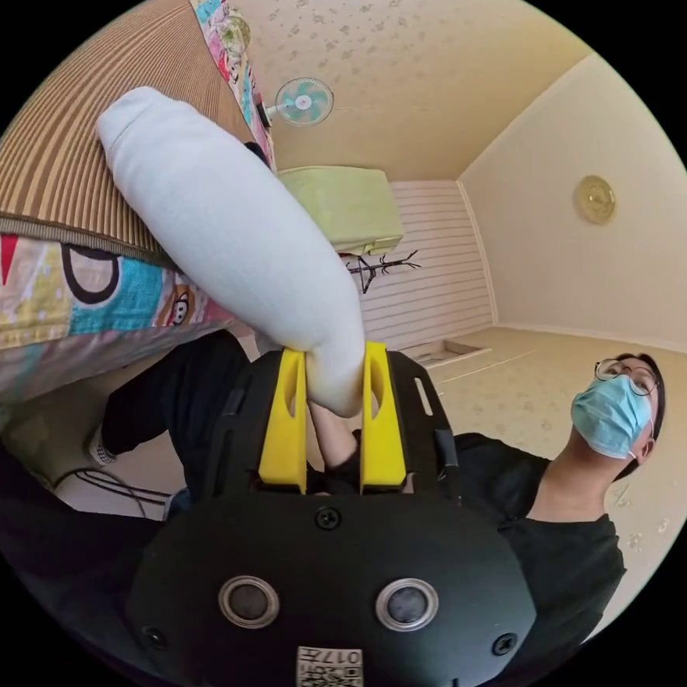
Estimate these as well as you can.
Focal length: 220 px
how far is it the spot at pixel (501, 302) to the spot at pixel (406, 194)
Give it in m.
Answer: roughly 1.912 meters
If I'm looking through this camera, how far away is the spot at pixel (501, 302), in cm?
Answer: Depth: 254.8 centimeters.
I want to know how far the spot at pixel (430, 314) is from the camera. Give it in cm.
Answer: Somewhere near 267.3 centimeters.
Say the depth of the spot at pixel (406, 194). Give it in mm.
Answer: Close to 2464 millimeters.
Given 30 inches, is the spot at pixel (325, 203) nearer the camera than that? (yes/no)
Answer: no
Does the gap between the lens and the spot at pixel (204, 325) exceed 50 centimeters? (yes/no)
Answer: no
